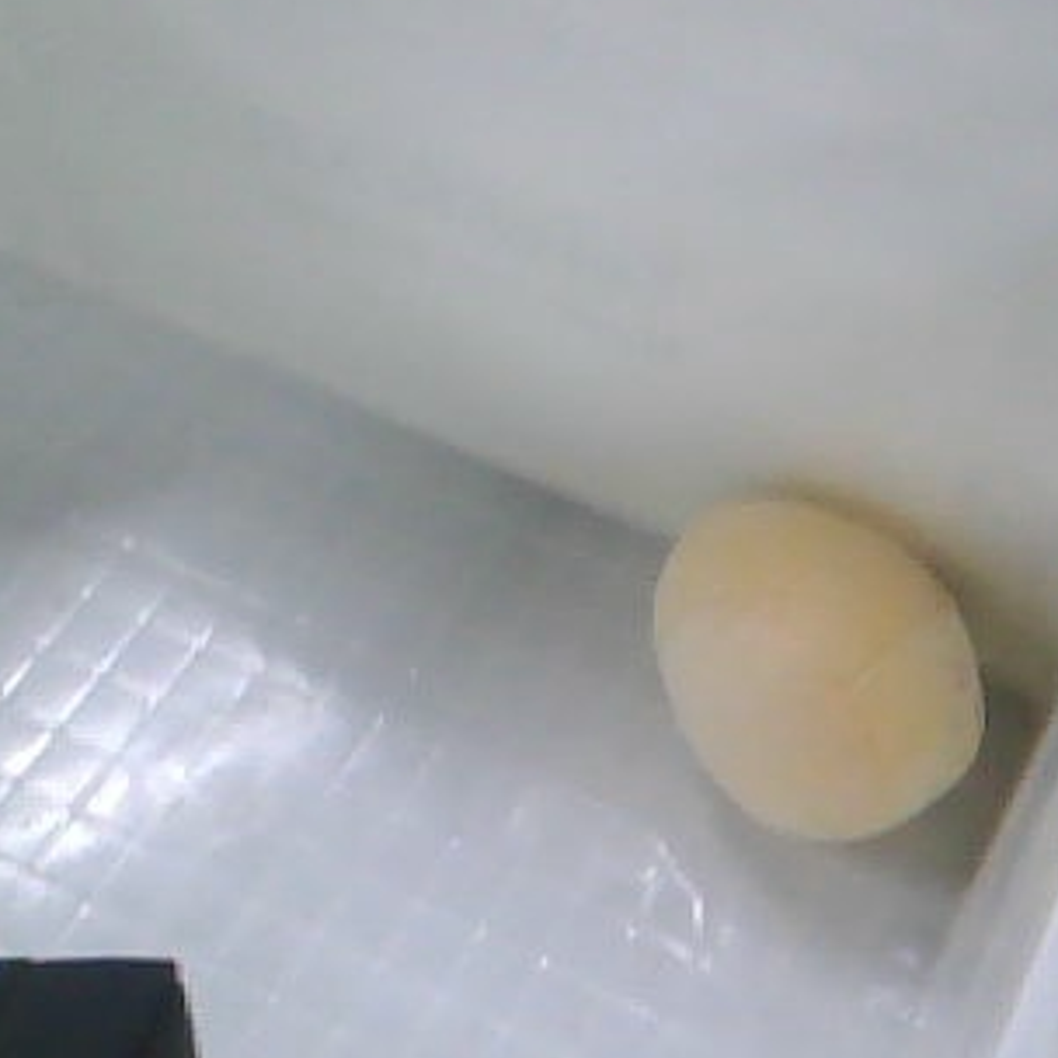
<question>how wide would u say the cream plush near (819, 669) is
Roughly is fine. Answer in a sentence.</question>
<answer>I'd say 71mm.</answer>
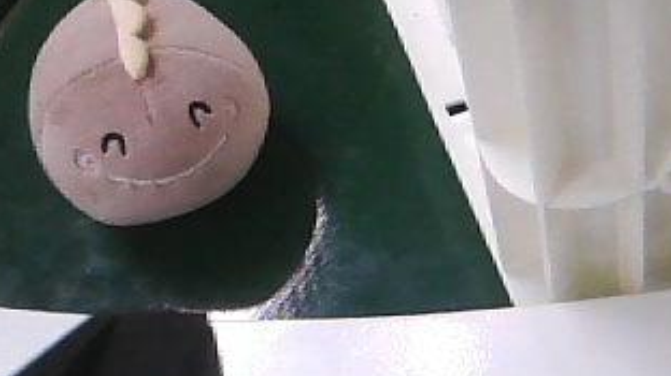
<question>how wide would u say the pinkish plush toy near (145, 112) is
Roughly is fine. Answer in a sentence.</question>
<answer>I'd say 85mm.</answer>
